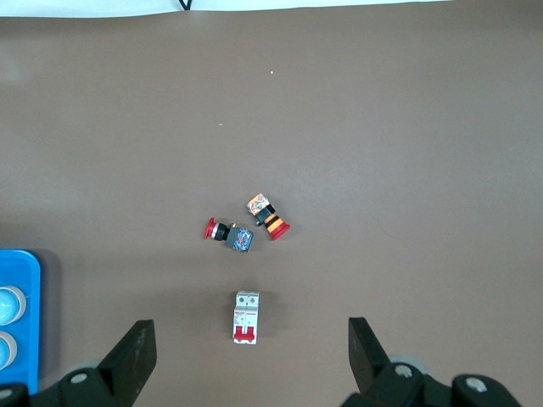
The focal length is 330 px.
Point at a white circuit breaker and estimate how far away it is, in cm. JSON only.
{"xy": [246, 311], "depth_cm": 50.4}
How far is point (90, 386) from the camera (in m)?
0.099
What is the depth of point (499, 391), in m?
0.093
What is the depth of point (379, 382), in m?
0.100
